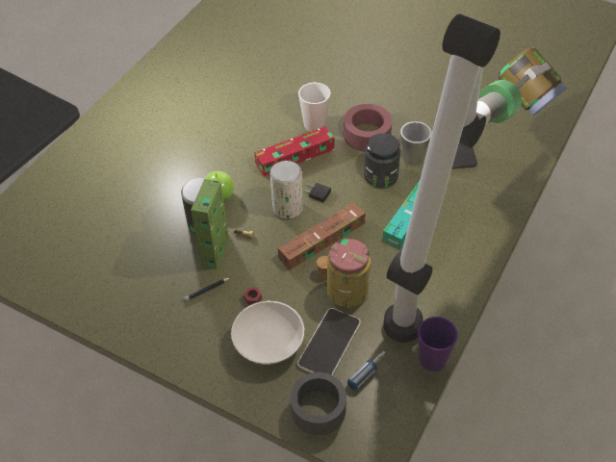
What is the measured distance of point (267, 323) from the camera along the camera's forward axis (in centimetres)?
163.9

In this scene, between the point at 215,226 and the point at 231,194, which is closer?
the point at 215,226

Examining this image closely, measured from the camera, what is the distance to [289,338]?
5.304 ft

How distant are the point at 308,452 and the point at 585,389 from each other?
4.236 feet

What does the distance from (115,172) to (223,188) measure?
0.934 ft

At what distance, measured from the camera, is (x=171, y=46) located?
2200 mm

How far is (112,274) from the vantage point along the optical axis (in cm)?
172.8

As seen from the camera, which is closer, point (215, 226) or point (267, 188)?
point (215, 226)

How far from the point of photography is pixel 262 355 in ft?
5.231

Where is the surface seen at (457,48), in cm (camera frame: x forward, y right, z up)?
(118.5, 21.4, 26.1)

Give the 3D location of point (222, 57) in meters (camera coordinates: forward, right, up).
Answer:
(2.169, -0.223, 0.455)

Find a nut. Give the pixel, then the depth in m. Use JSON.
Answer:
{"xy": [250, 293], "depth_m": 1.684}

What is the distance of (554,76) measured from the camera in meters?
1.570

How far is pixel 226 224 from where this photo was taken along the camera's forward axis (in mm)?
1746

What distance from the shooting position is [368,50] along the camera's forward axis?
2.176 metres

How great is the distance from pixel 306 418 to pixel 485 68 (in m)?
1.096

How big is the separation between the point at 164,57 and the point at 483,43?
120.4 cm

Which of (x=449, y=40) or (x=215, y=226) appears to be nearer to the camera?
(x=449, y=40)
